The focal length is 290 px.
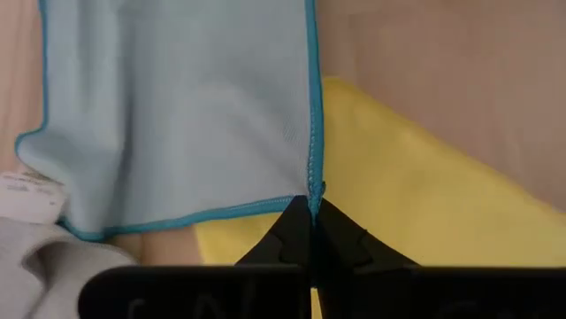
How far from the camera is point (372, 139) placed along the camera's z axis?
0.200 m

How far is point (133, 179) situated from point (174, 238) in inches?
2.31

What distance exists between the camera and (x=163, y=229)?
0.224 meters

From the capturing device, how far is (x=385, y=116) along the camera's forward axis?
0.658 ft

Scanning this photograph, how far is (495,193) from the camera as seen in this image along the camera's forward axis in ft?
0.587

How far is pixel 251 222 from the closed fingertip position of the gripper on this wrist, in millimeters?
103

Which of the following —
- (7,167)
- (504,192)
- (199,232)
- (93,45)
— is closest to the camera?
(504,192)

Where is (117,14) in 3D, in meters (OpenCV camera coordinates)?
(-0.146, -0.128, 0.245)

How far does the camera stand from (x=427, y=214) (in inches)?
7.24

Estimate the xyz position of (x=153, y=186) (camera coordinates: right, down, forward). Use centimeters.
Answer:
(-10.4, 1.9, 22.4)

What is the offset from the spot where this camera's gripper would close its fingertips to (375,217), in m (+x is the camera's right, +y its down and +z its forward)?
(0.050, 0.017, 0.081)

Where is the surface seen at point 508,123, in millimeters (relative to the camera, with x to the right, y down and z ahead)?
(146, -26, 186)

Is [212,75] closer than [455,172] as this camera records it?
No

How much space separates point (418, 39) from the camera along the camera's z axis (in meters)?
0.208

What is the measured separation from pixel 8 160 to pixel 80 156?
4.57 inches

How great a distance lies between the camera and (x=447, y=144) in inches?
7.58

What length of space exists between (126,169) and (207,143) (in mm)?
74

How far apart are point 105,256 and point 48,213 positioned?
5.8cm

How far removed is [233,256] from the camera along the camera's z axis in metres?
0.204

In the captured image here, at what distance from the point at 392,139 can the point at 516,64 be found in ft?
0.315

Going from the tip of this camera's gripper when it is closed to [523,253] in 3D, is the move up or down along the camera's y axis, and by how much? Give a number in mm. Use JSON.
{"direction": "down", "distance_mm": 36}

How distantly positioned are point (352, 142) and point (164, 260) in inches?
6.64

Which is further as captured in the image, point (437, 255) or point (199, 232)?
point (199, 232)

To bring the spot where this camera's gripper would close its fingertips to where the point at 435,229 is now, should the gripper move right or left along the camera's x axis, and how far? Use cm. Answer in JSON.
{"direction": "right", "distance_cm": 8.6}

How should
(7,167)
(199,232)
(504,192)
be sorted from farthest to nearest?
(7,167)
(199,232)
(504,192)

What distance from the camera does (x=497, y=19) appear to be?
198 mm

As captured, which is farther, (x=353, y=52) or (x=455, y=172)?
(x=353, y=52)
